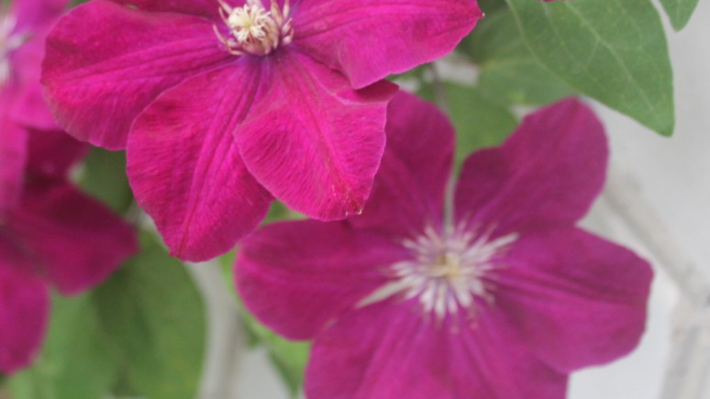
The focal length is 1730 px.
Operator: Actual length of the flower center located at (448, 268), please. (in cm)
Robot: around 4.4 cm
Operator: i need the depth for the flower center located at (448, 268)
(in cm)
Robot: Depth: 56.4 cm.
Operator: What's the straight distance from the flower center located at (448, 268) over to the magenta clematis flower located at (242, 41)? (in cm)
Robot: I get 12.3 cm.
